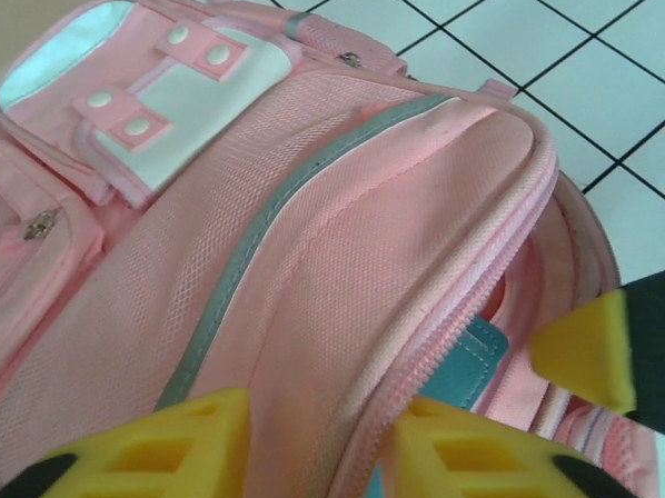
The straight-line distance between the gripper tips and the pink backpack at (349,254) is 34 mm.
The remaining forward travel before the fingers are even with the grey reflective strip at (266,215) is 35 mm.
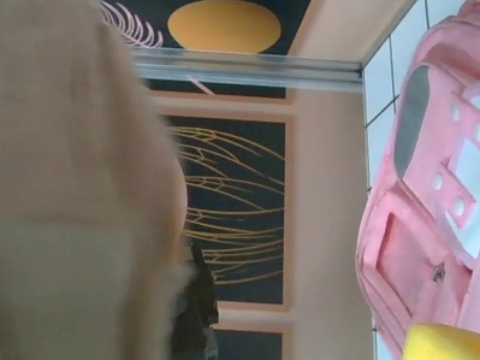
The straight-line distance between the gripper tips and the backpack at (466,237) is 311 mm.
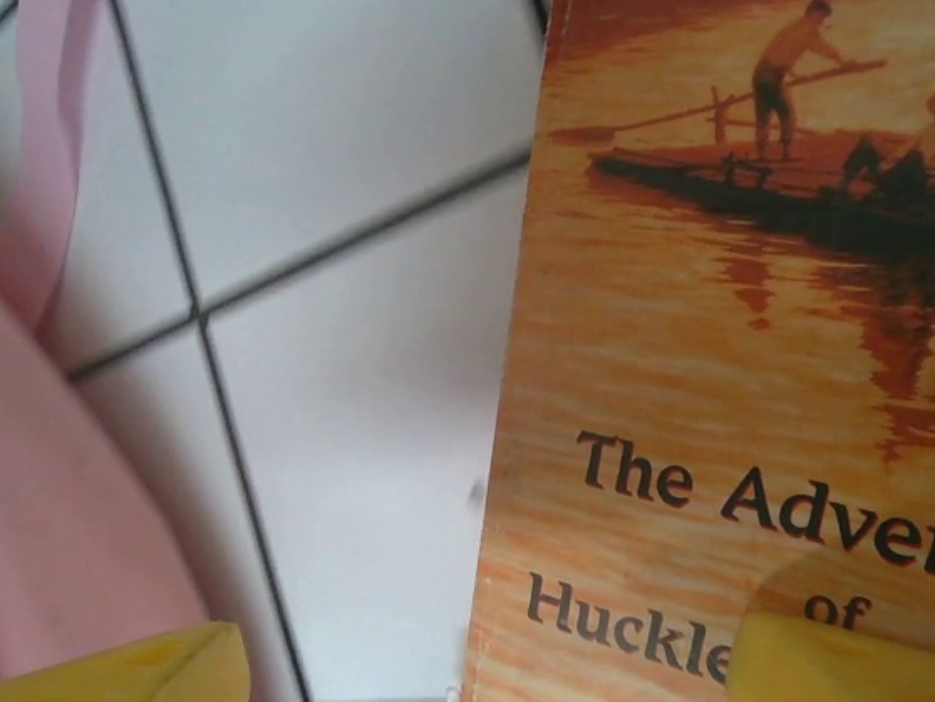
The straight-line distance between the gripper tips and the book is 50 mm.
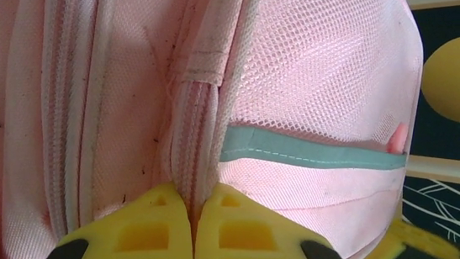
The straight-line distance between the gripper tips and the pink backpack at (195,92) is 32 mm.
